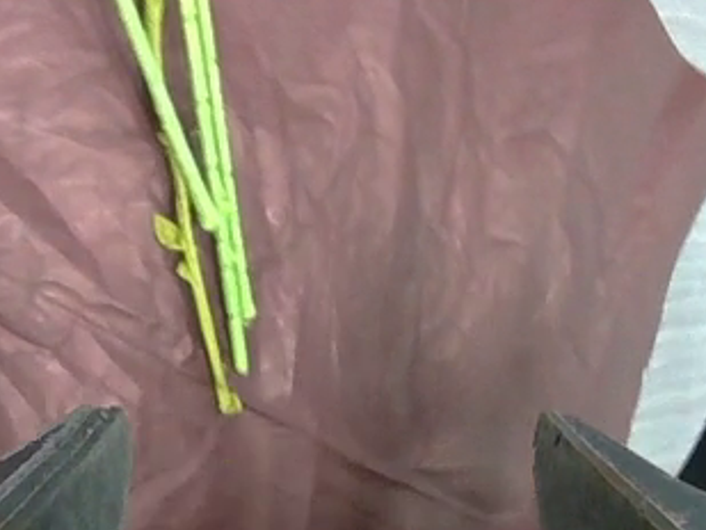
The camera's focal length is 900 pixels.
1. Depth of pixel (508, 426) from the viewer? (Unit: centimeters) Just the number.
41.3
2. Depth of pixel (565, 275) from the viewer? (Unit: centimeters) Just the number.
43.1
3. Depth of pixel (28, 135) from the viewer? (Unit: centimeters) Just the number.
27.8
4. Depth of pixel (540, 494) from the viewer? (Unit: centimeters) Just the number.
14.3
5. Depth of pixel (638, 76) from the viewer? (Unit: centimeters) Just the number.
45.8
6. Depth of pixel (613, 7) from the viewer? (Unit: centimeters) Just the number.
44.4
